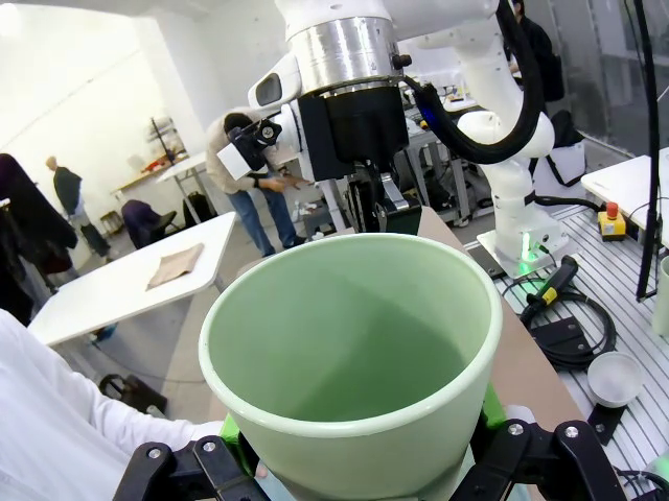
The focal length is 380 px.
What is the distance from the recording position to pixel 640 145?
2.453 meters

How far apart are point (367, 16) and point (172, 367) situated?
2.460 m

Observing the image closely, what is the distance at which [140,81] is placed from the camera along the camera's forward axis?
4540mm

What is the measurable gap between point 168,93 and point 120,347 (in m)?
2.579

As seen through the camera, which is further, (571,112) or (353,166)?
(571,112)

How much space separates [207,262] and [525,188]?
1019 millimetres

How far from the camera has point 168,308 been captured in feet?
9.743

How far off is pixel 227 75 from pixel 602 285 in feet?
16.836

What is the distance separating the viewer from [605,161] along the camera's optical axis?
2.662 metres

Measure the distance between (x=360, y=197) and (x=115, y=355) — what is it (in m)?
2.994

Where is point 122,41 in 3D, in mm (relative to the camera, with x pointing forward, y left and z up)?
(4184, 2959, 3024)

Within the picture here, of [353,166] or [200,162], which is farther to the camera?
[200,162]

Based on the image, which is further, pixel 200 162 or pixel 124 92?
pixel 124 92

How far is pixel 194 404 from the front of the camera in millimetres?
1925

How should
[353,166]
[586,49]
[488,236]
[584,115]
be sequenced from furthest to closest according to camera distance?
1. [584,115]
2. [586,49]
3. [488,236]
4. [353,166]

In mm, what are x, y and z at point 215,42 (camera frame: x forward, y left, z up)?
(4435, 1586, 2892)

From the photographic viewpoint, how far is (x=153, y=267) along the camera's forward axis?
142.5cm

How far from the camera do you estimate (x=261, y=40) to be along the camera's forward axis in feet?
14.910

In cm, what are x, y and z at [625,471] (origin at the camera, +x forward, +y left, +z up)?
(40.8, -47.3, -34.9)

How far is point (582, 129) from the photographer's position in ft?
10.506

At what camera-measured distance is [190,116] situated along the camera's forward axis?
144.74 inches

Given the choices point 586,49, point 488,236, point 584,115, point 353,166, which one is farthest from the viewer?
point 584,115

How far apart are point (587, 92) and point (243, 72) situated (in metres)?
4.240
